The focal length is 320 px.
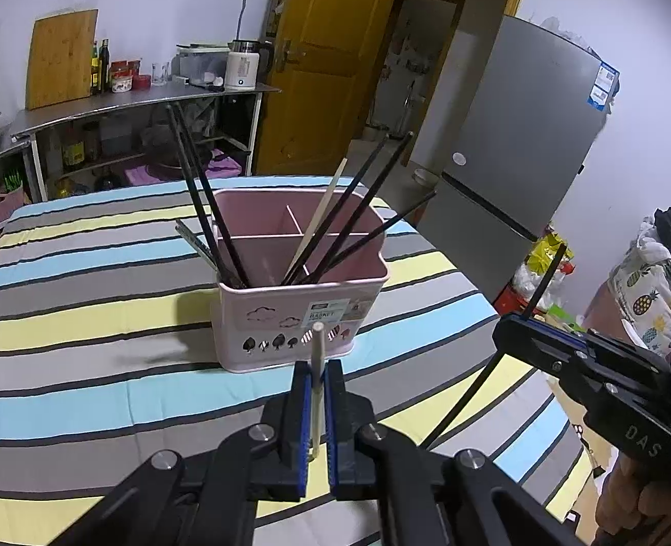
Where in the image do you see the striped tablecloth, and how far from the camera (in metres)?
[63,346], 0.226 metres

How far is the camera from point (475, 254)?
124.8cm

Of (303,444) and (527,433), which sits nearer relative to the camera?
(303,444)

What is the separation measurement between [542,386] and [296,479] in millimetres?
445

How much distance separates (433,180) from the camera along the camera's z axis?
9.134 ft

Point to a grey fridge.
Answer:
(525, 151)

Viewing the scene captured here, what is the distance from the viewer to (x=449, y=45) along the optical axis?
227.7 cm

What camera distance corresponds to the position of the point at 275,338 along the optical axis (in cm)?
27.4

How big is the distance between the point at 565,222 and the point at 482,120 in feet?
2.865

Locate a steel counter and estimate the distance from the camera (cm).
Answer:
(140,95), 95.0 cm

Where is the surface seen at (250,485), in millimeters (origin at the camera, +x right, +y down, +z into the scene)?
(-20, 51, 62)

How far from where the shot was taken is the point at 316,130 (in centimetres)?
183.4

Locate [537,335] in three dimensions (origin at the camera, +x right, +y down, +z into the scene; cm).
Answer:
(10.0, 2.9, 13.0)

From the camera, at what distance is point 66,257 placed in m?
0.304

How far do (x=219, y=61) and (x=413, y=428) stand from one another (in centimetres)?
158.1

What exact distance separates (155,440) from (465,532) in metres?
0.253

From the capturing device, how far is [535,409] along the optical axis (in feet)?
1.088

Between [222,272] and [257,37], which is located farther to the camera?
[257,37]

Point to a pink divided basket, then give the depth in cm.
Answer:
(299, 315), 26.1 cm

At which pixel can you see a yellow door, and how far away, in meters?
[320, 38], 1.369 meters

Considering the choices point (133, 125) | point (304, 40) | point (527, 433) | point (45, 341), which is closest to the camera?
point (45, 341)

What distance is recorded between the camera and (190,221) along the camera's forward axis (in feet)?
1.412

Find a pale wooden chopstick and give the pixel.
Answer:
(317,356)
